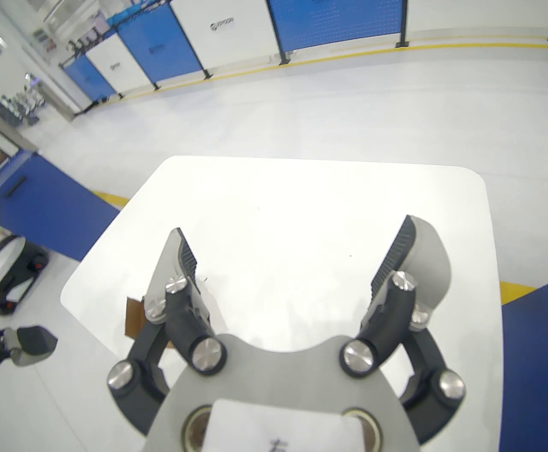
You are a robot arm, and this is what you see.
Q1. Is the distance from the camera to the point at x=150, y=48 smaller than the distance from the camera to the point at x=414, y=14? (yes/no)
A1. No.

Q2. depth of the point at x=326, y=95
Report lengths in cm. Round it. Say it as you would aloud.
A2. Two hundred ten centimetres.

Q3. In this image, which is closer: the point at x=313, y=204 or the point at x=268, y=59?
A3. The point at x=313, y=204.

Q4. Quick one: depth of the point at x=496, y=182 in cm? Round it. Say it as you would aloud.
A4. One hundred nine centimetres.

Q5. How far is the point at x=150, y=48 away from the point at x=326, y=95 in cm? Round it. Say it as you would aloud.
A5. Three hundred sixty-four centimetres.

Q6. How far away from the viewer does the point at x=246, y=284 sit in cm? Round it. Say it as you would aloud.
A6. Forty-two centimetres.

